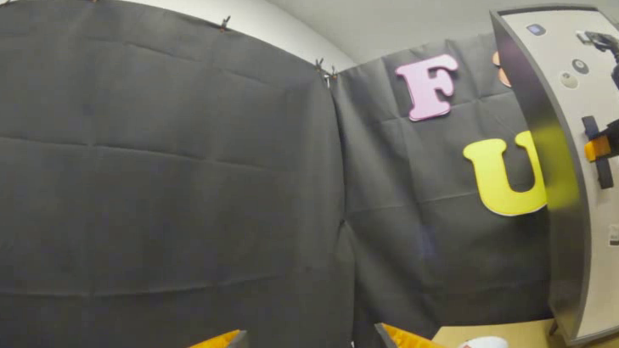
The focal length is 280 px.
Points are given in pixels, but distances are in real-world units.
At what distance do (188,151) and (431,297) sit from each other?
105.4 cm

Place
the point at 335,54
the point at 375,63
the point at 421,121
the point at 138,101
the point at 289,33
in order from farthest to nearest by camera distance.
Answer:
the point at 335,54 → the point at 289,33 → the point at 375,63 → the point at 421,121 → the point at 138,101

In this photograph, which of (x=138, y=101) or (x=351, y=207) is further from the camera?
(x=351, y=207)

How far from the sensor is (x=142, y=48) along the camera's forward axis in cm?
65.5

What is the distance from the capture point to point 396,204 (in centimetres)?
106.0

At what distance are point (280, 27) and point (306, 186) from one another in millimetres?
1790

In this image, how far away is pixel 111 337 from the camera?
379mm

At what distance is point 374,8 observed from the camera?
2148 mm

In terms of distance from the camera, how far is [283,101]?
1101 mm

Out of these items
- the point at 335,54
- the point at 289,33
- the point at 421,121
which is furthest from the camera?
the point at 335,54

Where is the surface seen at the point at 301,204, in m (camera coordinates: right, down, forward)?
(-0.031, 0.124, 0.979)

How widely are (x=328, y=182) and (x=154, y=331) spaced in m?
0.90

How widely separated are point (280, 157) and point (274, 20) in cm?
175.3

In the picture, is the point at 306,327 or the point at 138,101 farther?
the point at 306,327

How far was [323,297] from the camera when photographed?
2.941ft

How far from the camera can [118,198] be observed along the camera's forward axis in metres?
0.52

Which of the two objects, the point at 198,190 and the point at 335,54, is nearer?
the point at 198,190

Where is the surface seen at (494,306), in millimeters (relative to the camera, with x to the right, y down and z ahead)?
(697, 544, 723)

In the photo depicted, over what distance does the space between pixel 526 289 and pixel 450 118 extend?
835mm

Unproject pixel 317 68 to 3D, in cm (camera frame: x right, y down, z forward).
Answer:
(4.7, -68.5, 144.1)

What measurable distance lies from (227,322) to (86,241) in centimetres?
43.9

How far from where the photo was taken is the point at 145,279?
1.652ft

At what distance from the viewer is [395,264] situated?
1.01 m
